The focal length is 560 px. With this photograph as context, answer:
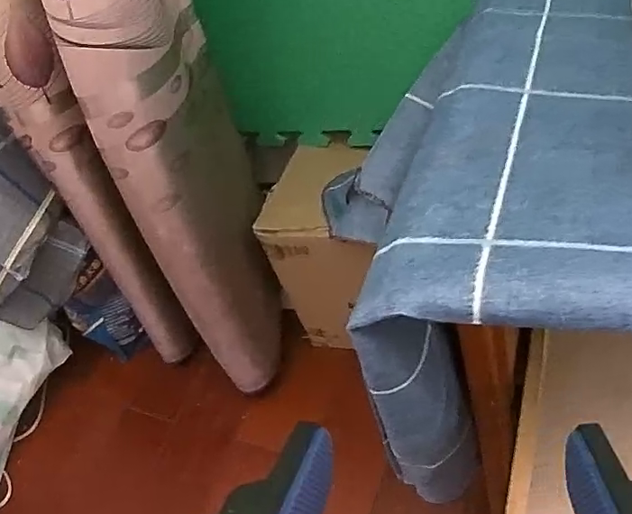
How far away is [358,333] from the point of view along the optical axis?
233 millimetres

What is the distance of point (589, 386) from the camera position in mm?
381

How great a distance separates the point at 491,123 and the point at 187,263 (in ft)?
1.408

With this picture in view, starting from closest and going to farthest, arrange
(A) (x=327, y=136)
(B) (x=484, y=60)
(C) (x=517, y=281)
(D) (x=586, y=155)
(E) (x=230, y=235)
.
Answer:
(C) (x=517, y=281)
(D) (x=586, y=155)
(B) (x=484, y=60)
(E) (x=230, y=235)
(A) (x=327, y=136)

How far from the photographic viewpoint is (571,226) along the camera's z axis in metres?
0.209

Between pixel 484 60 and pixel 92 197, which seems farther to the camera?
pixel 92 197

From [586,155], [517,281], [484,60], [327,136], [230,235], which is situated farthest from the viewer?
[327,136]

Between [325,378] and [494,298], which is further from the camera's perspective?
[325,378]

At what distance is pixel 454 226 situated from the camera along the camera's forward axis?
22.8 cm

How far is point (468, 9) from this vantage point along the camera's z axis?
0.564 m

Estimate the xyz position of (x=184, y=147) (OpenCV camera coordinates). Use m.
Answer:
(-0.139, -0.112, 0.557)

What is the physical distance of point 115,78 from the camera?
465mm

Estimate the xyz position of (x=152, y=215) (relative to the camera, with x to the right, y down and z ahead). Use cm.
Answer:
(-17.4, -4.4, 56.9)

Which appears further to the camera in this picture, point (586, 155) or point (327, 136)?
point (327, 136)

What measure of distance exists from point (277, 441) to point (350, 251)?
0.293 meters

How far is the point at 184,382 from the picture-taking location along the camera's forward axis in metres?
0.856

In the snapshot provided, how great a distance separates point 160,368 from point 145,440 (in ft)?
0.427

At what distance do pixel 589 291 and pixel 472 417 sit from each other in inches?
9.43

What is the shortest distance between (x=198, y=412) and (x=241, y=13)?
568mm

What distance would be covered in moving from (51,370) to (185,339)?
0.929ft

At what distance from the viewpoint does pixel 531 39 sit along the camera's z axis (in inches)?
13.17

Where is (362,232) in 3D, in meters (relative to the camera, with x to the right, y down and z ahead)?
(0.048, -0.026, 0.573)

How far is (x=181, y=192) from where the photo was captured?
0.570 m
